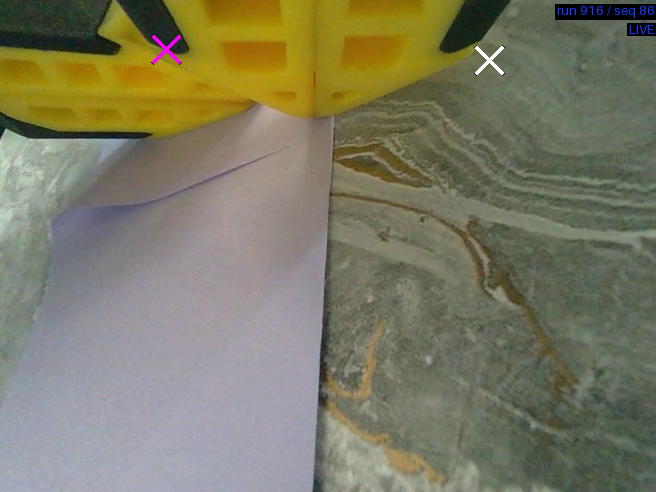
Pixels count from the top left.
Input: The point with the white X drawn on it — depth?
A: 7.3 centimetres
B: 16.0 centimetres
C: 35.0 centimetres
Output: A
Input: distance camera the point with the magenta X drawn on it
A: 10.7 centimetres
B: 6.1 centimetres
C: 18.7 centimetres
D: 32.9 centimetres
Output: B
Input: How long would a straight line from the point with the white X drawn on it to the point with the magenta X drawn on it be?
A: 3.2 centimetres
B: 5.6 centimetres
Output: B
